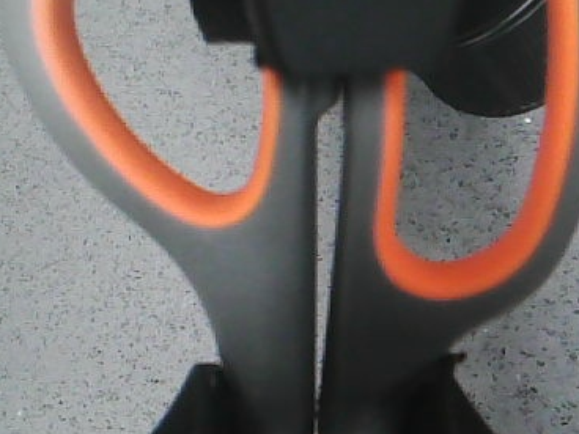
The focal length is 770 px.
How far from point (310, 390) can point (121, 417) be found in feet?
0.99

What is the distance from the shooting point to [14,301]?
1.418 feet

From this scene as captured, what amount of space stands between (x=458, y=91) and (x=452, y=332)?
20.9 centimetres

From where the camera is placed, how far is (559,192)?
3.80 inches

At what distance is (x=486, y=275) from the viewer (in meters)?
0.10

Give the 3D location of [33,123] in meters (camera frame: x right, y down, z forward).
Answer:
(-0.144, -0.053, 0.445)

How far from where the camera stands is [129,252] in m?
0.40

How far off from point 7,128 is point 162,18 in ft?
0.38

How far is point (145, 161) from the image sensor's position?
9.4 cm

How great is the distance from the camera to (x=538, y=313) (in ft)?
1.00

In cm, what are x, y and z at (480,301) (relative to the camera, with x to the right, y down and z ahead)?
(2.6, 1.1, 10.4)

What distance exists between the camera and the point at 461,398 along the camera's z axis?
0.10 meters

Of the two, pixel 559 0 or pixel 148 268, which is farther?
pixel 148 268

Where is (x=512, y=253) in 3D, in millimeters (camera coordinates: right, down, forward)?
(30, 5, 103)

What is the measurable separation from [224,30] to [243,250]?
0.03m

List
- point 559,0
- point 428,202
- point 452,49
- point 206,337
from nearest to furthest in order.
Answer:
point 559,0
point 452,49
point 428,202
point 206,337

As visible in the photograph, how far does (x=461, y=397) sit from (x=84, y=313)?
1.097ft

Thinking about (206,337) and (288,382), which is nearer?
(288,382)

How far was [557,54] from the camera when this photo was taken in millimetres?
90

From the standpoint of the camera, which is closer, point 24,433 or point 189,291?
point 189,291

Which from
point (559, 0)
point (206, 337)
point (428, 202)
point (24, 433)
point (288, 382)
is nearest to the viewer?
point (559, 0)

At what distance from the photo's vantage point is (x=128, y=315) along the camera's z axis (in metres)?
0.40

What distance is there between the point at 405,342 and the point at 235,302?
0.02m
